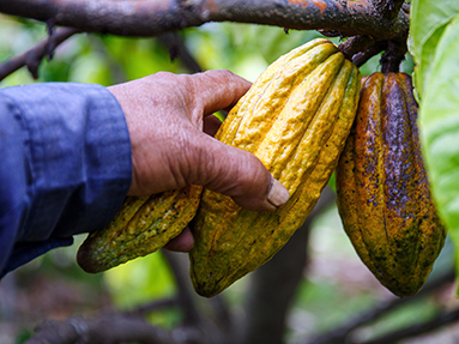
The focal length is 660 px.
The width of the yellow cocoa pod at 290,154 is 7.3 cm.
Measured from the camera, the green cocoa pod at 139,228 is 39.7 cm away.
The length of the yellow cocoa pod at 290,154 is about 17.4 cm.
